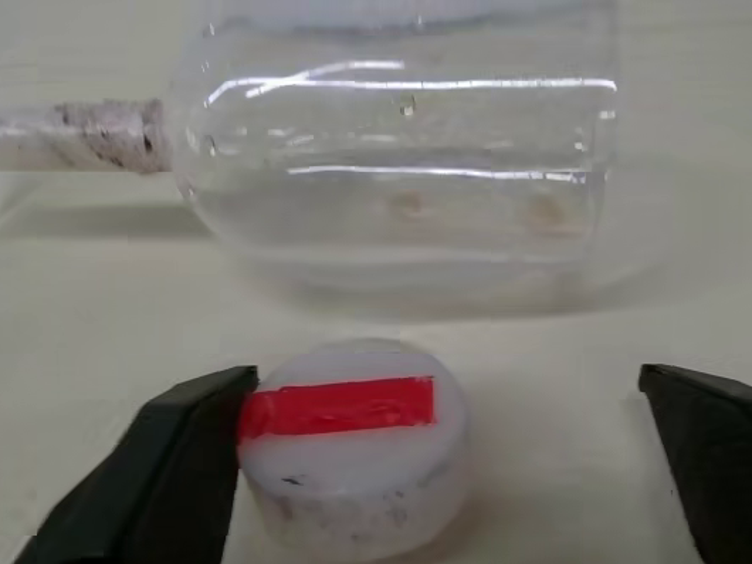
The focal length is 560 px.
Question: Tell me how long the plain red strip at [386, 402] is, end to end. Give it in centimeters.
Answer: approx. 3.0 centimeters

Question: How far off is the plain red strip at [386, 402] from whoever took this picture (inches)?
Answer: approx. 3.3 inches

